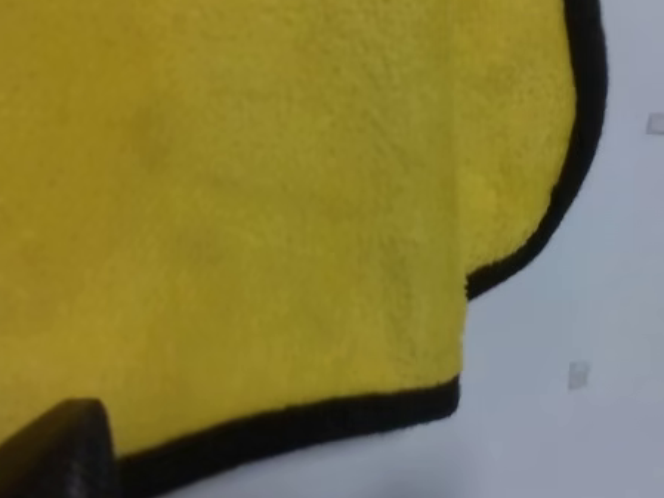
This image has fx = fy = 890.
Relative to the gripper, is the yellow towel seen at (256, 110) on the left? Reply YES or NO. YES
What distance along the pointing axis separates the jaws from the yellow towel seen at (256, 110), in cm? In the pointing direction, the distance still to close between the jaws and the yellow towel seen at (256, 110) is 7.3 centimetres.
